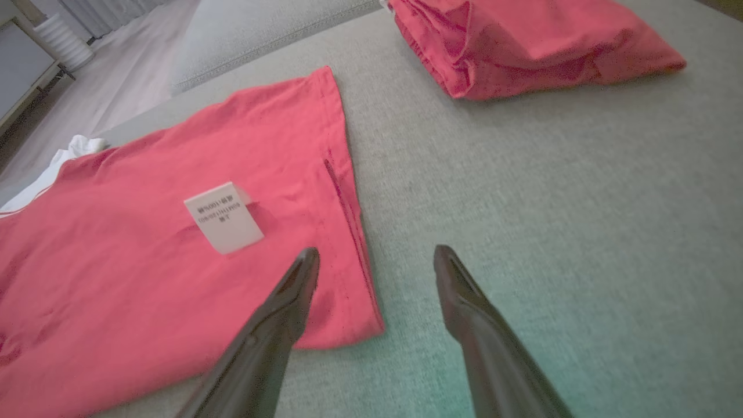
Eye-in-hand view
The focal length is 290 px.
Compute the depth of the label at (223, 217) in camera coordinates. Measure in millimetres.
148
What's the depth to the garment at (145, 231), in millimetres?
193
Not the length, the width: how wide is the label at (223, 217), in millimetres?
27
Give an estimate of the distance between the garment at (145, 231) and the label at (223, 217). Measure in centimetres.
9.1
